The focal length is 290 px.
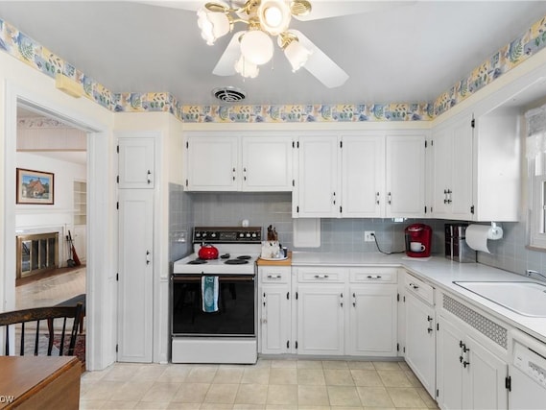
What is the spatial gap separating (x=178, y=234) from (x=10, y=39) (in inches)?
72.1

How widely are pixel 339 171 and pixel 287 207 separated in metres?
0.71

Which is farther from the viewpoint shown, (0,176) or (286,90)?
(286,90)

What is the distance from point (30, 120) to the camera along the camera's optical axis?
3.55 meters

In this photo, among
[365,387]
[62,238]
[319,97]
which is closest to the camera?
[365,387]

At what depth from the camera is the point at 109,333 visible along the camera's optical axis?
2.60 meters

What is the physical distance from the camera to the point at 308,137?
2974mm

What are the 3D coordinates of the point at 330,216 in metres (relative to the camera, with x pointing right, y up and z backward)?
(0.58, -0.12, -2.96)

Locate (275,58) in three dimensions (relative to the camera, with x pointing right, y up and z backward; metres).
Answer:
(0.02, 1.01, -2.03)

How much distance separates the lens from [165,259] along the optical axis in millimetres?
2654

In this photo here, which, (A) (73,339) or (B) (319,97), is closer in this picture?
(A) (73,339)

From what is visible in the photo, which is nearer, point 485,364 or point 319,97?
point 485,364

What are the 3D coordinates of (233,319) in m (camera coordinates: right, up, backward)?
(-0.35, -1.02, -2.62)

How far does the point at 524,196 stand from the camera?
2159mm

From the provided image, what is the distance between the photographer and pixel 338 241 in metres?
3.27

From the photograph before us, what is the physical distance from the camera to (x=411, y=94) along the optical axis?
106 inches

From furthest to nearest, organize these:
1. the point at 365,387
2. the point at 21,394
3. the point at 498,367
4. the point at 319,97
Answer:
the point at 319,97
the point at 365,387
the point at 498,367
the point at 21,394

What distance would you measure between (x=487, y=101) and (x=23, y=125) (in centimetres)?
483

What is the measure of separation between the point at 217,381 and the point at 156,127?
2.26 m

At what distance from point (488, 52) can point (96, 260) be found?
3.37 meters

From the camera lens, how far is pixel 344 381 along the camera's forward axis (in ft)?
7.92

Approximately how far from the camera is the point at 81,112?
2.27 meters

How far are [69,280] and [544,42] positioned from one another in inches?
270
